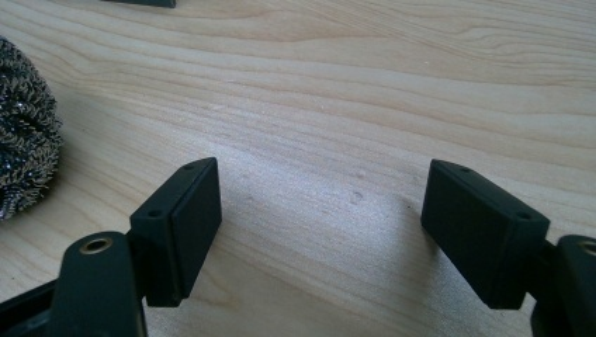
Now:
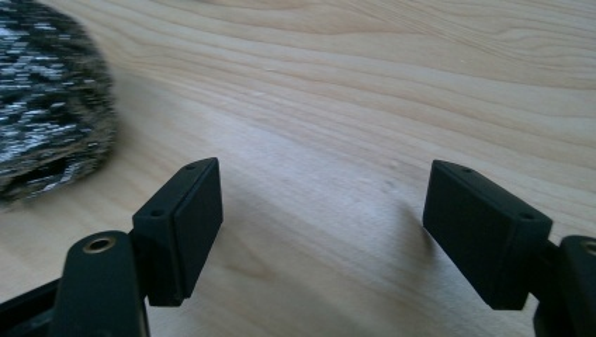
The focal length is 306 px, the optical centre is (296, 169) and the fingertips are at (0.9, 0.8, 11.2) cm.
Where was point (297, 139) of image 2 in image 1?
[260, 153]
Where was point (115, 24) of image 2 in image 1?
[63, 40]
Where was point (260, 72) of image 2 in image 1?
[220, 84]
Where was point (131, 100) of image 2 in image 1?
[82, 121]
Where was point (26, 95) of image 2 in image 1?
out of view
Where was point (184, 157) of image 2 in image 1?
[141, 180]
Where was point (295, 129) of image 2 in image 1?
[259, 143]
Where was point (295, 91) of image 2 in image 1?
[258, 103]
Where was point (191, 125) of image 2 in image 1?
[147, 145]
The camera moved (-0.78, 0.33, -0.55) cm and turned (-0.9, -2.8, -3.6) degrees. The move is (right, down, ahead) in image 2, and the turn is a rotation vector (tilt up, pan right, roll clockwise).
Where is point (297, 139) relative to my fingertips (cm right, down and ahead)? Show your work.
In image 1: (260, 153)
Lens distortion: small
Without the rotation = (260, 153) rotated by (0.9, 2.8, 3.6) degrees = (276, 147)
Parallax in x = 276 - 297 = -21 px
Pixels from centre = 276 - 296 = -20 px
Depth = (focal length * move right - pixels from centre * move ahead) / parallax = (306 * (-0.78) - (-20) * (-0.55)) / (-21) = (-238.68 - 11) / (-21) = -249.68 / (-21) = 11.9 cm
Right of the camera = (x - centre x) * depth / focal length = (297 - 296) * 11.9 / 306 = 0.0 cm
Down from the camera = (y - centre y) * depth / focal length = (139 - 169) * 11.9 / 306 = -1.2 cm
Offset = (right, down, depth) - fingertips = (0.0, -1.2, 11.9) - (0.9, 0.8, 11.2) = (-0.9, -2.0, 0.7) cm
Between the fingers? maybe
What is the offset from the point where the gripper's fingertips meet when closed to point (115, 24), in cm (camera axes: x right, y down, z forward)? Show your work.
In image 1: (63, 40)
Lens distortion: small
Without the rotation = (63, 40) rotated by (0.9, 2.8, 3.6) degrees = (93, 25)
Parallax in x = 93 - 115 = -22 px
Pixels from centre = 93 - 296 = -203 px
Depth = (focal length * move right - pixels from centre * move ahead) / parallax = (306 * (-0.78) - (-203) * (-0.55)) / (-22) = (-238.68 - 111.65) / (-22) = -350.33 / (-22) = 15.9 cm
Right of the camera: about -9.5 cm
Down from the camera: about -7.7 cm
Offset = (right, down, depth) - fingertips = (-9.5, -7.7, 15.9) - (0.9, 0.8, 11.2) = (-10.4, -8.5, 4.7) cm
Between the fingers? no
